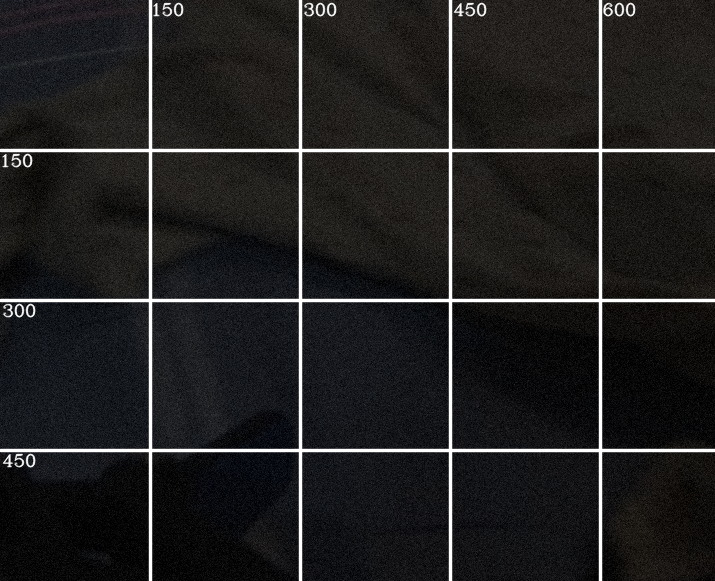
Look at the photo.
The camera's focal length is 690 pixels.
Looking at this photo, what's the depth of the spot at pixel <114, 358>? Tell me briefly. 21.8 cm or so.
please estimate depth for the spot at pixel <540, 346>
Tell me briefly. It's 22.8 cm away.
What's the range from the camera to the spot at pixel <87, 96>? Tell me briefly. That's 26.2 cm.
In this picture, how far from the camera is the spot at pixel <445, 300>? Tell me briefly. Depth: 23.8 cm.
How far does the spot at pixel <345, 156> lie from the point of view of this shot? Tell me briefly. 27.3 cm from the camera.
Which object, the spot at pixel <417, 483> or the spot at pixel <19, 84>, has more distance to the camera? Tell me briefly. The spot at pixel <19, 84> is deeper.
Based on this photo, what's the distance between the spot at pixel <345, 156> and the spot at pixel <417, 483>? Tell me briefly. Straight line: 13.5 cm.
